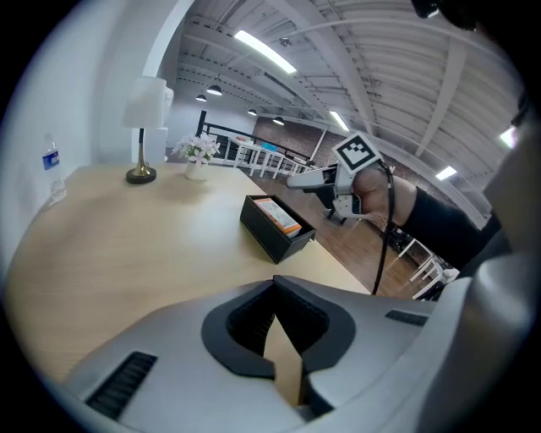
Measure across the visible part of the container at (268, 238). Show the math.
True span ≈ 15.3 cm
Edges: (255, 238), (291, 208)
Apparent span = √((291 - 255)² + (238 - 208)²) = 47 px
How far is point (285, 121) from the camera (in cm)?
500.3
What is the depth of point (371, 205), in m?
0.19
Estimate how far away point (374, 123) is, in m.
2.65
